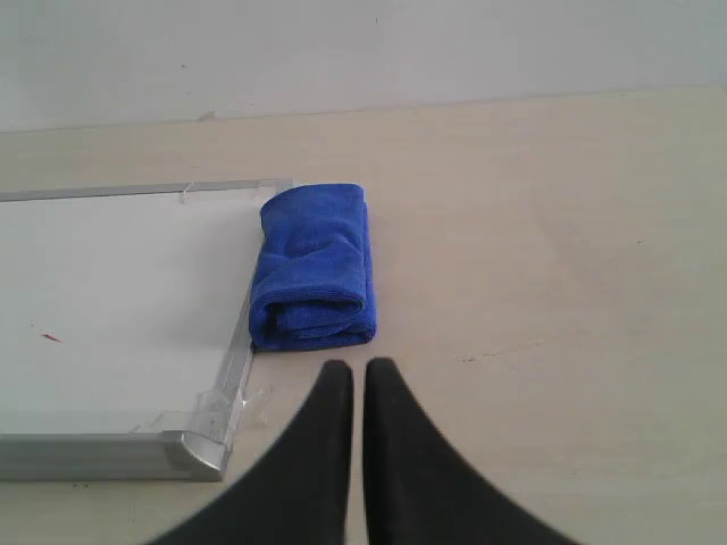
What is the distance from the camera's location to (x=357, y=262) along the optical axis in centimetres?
38.3

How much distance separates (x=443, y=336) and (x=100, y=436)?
20.6 centimetres

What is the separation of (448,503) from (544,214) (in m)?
0.430

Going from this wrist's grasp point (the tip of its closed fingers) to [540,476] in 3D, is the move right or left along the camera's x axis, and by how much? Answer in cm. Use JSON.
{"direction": "right", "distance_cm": 8.9}

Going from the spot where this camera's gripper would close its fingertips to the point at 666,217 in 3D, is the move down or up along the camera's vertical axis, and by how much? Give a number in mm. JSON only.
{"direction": "up", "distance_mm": 56}

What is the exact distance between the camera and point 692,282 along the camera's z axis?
0.386 m

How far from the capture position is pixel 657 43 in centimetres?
62.6

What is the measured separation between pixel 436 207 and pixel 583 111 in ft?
0.828

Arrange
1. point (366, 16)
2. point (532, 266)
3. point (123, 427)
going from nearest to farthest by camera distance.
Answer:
point (123, 427) → point (532, 266) → point (366, 16)

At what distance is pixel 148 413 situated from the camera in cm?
33.2

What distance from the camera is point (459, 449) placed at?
0.297 meters

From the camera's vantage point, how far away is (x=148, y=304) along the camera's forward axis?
41.6 centimetres

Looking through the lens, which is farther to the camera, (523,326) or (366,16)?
(366,16)

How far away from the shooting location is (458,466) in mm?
78

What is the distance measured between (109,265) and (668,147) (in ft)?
1.705

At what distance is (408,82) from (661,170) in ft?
0.950

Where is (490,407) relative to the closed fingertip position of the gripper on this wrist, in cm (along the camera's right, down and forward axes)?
(7.3, 5.8, 19.6)

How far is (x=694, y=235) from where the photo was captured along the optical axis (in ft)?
1.402

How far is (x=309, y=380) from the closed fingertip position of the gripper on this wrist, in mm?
232

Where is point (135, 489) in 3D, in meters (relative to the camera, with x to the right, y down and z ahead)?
(-0.118, 0.127, 0.295)

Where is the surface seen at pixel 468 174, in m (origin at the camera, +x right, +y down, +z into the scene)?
(0.102, -0.071, 0.537)

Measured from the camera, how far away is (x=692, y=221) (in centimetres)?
44.1

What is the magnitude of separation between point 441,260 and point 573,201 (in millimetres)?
138

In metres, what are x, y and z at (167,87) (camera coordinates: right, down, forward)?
(-0.229, -0.188, 0.663)

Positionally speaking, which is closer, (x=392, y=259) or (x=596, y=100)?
(x=392, y=259)

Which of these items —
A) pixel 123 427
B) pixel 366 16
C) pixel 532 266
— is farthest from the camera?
pixel 366 16

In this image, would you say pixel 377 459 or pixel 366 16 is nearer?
pixel 377 459
